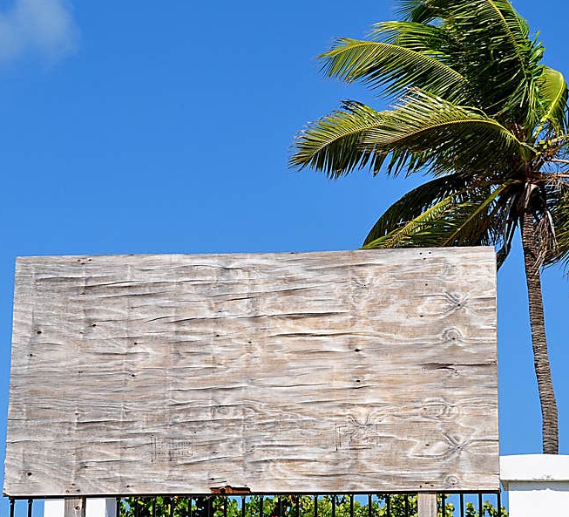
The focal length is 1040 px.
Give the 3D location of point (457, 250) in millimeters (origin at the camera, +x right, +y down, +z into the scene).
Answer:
(1146, -52, 6939)

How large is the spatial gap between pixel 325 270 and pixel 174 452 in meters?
1.56

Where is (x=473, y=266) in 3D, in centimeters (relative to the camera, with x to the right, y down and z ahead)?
(125, 5, 690)

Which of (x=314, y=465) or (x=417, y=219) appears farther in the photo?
(x=417, y=219)

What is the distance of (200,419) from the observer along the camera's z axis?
6.88m

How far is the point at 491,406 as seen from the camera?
262 inches

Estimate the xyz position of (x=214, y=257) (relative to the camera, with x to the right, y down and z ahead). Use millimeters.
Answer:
(-476, -6, 7122)

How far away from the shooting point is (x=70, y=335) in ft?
23.4

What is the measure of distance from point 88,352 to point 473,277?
2638mm

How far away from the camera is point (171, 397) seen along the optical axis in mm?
6935

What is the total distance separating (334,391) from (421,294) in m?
0.86

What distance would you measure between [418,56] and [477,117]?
6.53 feet

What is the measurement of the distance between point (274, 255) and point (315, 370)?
826 millimetres

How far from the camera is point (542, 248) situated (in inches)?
540

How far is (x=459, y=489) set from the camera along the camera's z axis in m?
6.58

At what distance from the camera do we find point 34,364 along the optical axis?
7105mm

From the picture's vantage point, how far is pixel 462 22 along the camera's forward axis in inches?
548

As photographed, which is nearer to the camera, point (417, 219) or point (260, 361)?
point (260, 361)

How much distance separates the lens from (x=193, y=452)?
6.85 m

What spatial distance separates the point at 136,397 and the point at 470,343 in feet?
7.36
